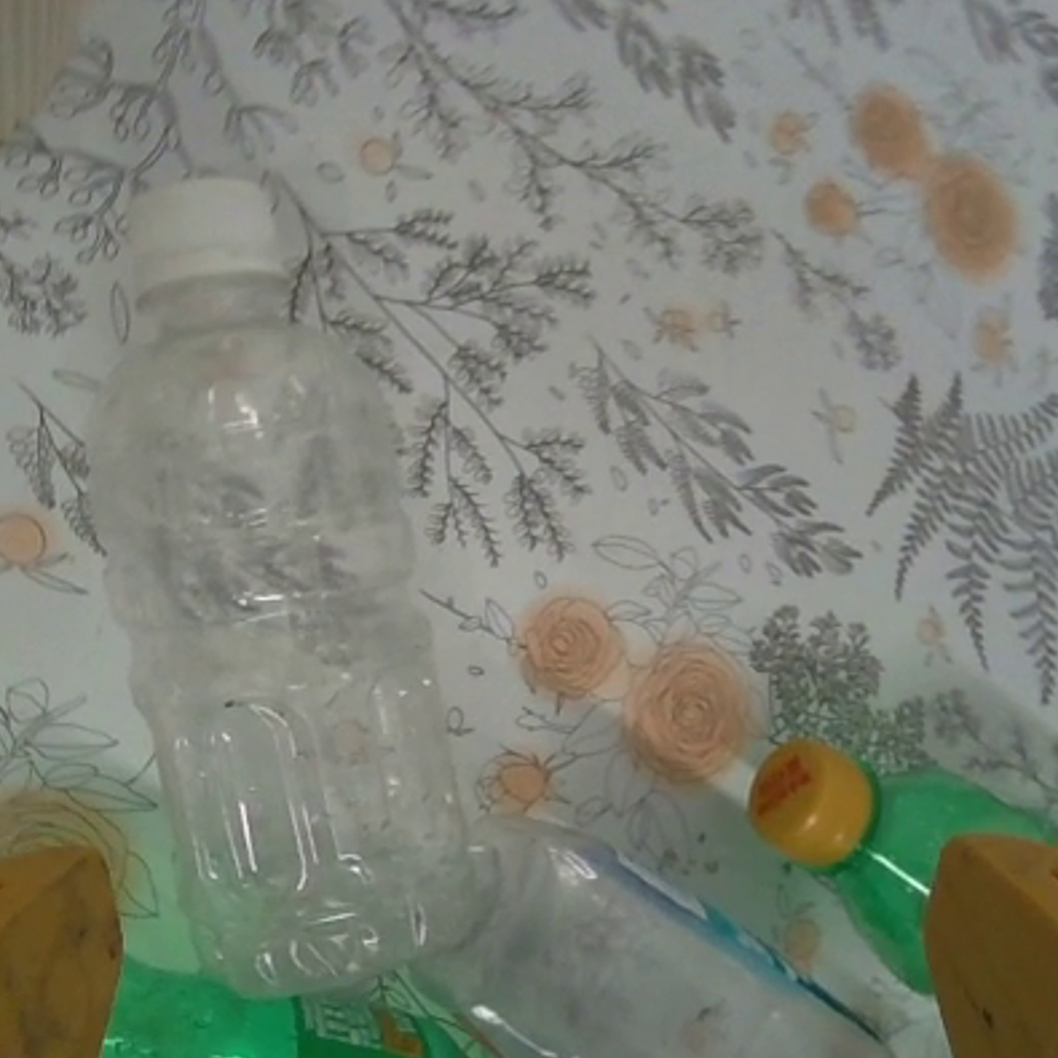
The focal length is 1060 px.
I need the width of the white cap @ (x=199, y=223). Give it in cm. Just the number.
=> 2.0
